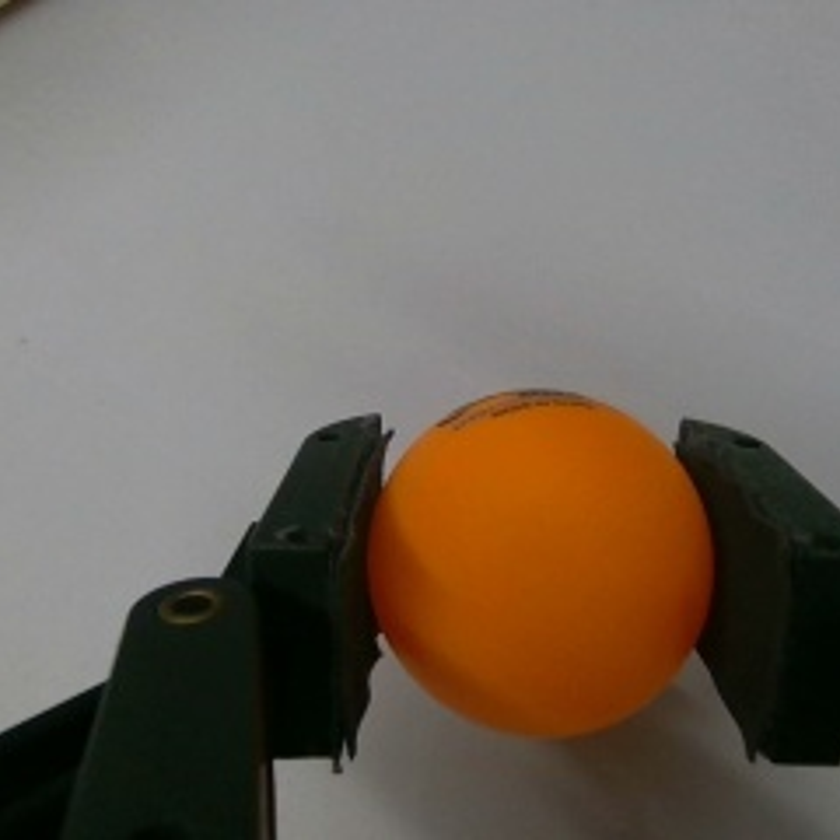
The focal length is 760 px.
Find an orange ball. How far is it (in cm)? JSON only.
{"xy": [540, 544], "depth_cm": 6.8}
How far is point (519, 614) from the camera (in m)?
0.069
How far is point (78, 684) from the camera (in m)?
0.129
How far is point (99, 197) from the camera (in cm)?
20.1
